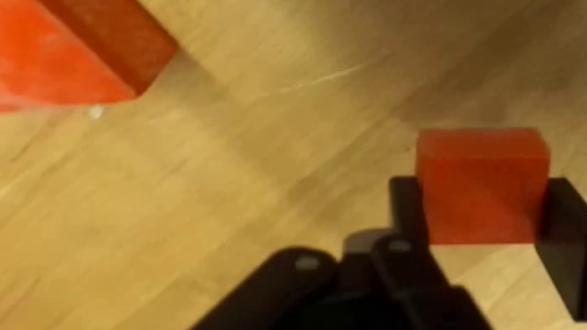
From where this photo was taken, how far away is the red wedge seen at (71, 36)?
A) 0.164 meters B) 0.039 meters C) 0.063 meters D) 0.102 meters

A

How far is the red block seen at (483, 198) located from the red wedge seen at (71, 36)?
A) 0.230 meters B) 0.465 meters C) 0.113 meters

C

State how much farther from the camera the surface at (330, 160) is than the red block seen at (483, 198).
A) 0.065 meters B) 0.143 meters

A

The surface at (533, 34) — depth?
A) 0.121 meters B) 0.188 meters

B

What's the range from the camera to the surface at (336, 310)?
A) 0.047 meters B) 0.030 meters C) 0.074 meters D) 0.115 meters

D

